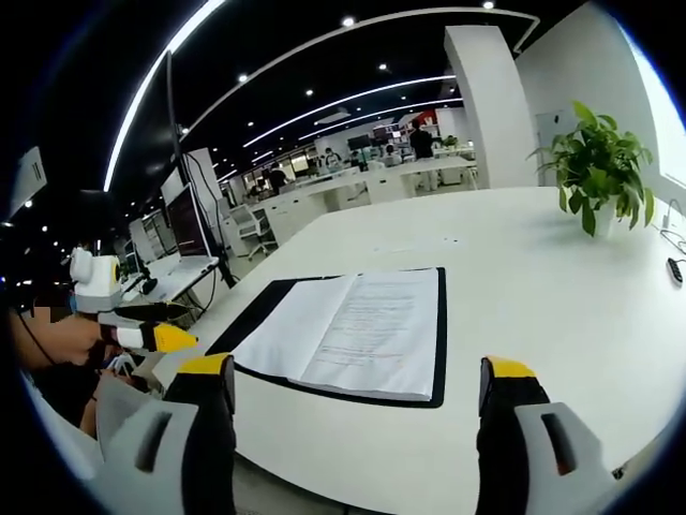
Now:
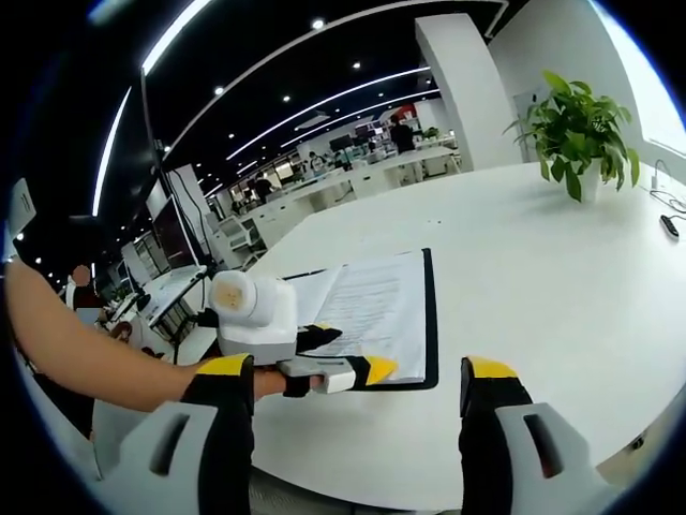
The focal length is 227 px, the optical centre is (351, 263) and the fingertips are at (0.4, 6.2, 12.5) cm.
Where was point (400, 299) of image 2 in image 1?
[413, 317]
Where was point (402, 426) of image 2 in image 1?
[407, 438]
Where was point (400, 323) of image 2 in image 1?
[412, 341]
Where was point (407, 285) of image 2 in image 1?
[421, 304]
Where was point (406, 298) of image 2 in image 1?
[419, 317]
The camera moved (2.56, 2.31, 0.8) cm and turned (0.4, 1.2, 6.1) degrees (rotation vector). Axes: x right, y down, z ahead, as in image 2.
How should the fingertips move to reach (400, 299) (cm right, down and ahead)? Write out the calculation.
Match in image 1: (413, 317)
Lens distortion: too large to triangulate
Depth ~ 34.8 cm
Right of the camera ~ 7.6 cm
Down from the camera ~ 5.8 cm
From the fingertips = (right, down, depth) - fingertips = (7.6, 5.8, 34.8) - (0.4, 6.2, 12.5) = (7.2, -0.4, 22.3) cm
Between the fingers? no
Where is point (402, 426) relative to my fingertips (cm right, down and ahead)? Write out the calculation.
Match in image 1: (407, 438)
Lens distortion: too large to triangulate
Depth ~ 18.2 cm
Right of the camera ~ 5.1 cm
Down from the camera ~ 16.5 cm
From the fingertips = (right, down, depth) - fingertips = (5.1, 16.5, 18.2) - (0.4, 6.2, 12.5) = (4.7, 10.3, 5.7) cm
Between the fingers? no
